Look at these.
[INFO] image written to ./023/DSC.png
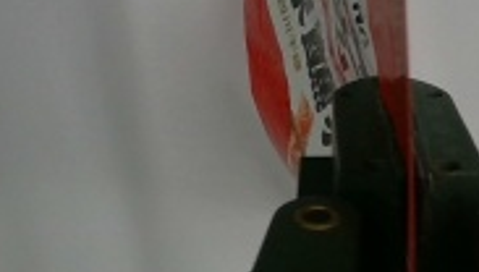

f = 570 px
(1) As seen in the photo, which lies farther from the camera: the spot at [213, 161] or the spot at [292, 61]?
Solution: spot at [213, 161]
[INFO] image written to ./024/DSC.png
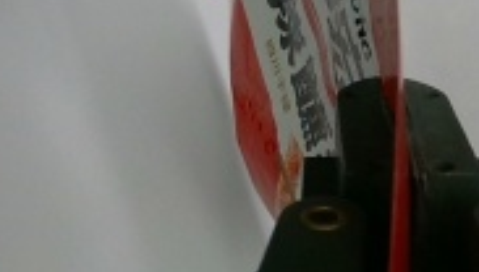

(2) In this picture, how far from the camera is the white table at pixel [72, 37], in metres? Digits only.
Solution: 0.331
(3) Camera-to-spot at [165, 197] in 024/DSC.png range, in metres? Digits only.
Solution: 0.321
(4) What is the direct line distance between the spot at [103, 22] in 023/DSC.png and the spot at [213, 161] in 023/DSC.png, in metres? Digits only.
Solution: 0.084
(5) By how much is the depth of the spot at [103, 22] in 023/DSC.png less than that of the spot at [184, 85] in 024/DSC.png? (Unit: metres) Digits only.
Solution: 0.052
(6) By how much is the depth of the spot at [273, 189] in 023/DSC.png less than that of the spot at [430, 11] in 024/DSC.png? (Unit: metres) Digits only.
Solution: 0.086
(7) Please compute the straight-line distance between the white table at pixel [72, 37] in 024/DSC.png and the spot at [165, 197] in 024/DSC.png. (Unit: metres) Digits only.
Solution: 0.103
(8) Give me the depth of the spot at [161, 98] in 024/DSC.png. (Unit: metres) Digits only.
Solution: 0.328
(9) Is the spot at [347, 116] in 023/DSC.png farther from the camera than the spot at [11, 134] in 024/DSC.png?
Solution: no
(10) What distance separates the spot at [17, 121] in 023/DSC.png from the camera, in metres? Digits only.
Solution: 0.270
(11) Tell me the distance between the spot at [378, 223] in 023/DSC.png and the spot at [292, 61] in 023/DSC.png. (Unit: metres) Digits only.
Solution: 0.104
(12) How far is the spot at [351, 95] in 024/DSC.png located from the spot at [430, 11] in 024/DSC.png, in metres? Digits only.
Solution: 0.280
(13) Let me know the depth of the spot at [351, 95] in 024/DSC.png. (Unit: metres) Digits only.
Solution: 0.104
